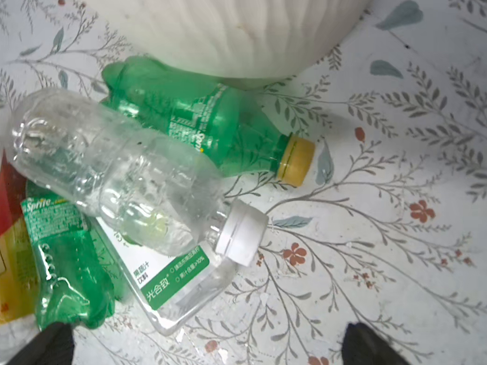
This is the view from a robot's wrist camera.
Input: If the arm carries something sideways from the green-and-white label seen at (179, 280) to the yellow cap seen at (296, 161), which direction does it move across the picture, left or right?
A. left B. right
Output: B
Input: Horizontally in the camera view, the space between the green Sprite bottle seen at (67, 266) and the white cap seen at (242, 232) lies on which side of the white cap seen at (242, 232), left or right?
A. right B. left
Output: B
Input: If the green Sprite bottle seen at (67, 266) started tipping sideways toward the green-and-white label seen at (179, 280), which side of the green Sprite bottle seen at (67, 266), right or left as the camera sees it, would need a brace?
A. right B. left
Output: A
Input: From the camera's view, to which side is the gripper displaced from the yellow cap seen at (296, 161), right or left?
A. left B. right
Output: A
